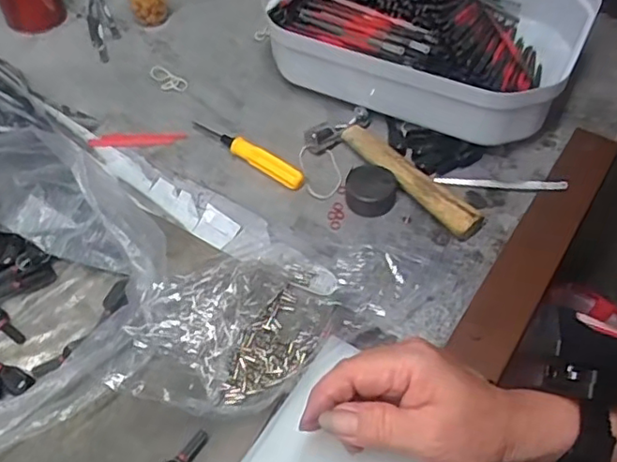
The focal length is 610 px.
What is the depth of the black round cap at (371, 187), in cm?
47.8
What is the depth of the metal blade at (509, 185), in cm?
49.3
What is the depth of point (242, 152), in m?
0.51
